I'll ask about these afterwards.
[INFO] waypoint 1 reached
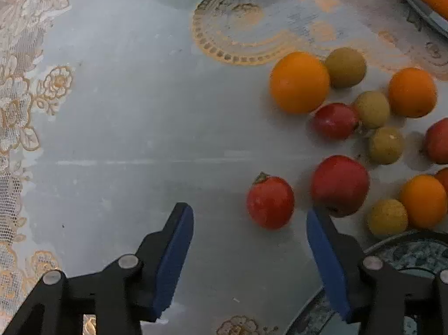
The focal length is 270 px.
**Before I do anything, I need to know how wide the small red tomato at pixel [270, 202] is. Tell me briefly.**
Probably around 2.4 cm.

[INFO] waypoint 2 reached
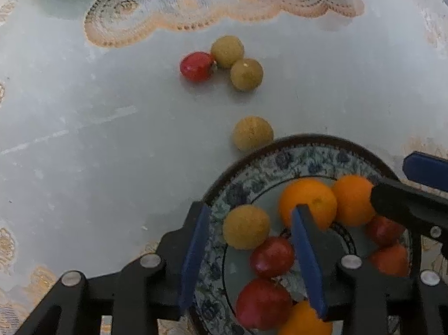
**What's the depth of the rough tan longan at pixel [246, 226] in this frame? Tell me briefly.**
14.3 cm from the camera.

